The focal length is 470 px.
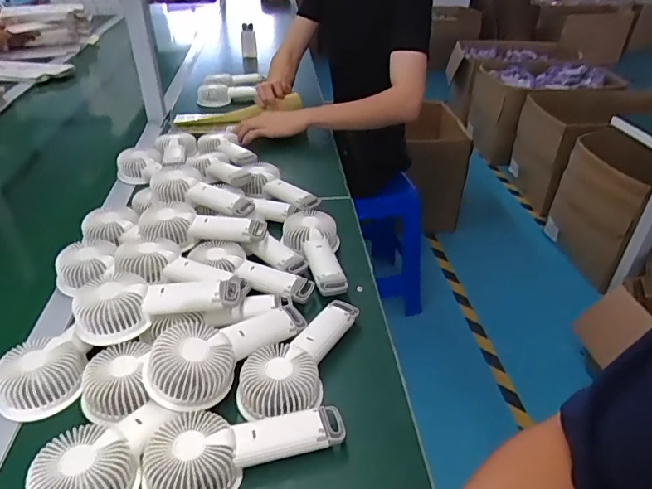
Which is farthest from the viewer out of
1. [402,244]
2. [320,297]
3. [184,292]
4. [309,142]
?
[402,244]

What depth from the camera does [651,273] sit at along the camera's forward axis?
1.210 meters

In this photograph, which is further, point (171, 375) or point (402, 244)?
point (402, 244)

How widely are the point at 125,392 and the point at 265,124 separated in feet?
2.201

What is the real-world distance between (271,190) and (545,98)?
1871 millimetres

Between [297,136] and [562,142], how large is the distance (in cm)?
143.9

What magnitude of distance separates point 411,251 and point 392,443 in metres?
1.241

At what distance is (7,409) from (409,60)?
3.006 feet

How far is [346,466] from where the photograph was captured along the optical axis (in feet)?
1.529

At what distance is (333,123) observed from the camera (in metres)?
1.036

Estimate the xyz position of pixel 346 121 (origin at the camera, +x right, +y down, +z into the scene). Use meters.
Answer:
(0.045, -0.271, 1.037)

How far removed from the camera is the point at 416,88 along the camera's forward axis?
3.286ft

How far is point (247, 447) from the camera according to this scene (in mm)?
428

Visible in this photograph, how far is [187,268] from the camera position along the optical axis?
59.6 cm

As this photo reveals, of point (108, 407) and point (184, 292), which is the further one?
point (184, 292)

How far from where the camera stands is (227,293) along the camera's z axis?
543mm

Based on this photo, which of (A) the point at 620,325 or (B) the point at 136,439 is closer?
(B) the point at 136,439

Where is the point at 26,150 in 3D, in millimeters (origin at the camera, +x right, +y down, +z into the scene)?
(-1101, -347, 1735)

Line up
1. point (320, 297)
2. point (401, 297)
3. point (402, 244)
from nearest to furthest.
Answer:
point (320, 297) < point (401, 297) < point (402, 244)

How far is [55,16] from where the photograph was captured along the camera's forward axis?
163.5 cm

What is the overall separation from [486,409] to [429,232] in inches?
28.78

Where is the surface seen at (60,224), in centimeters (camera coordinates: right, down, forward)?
(-82.1, -6.3, 145.6)

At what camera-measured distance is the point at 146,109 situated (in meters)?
1.099
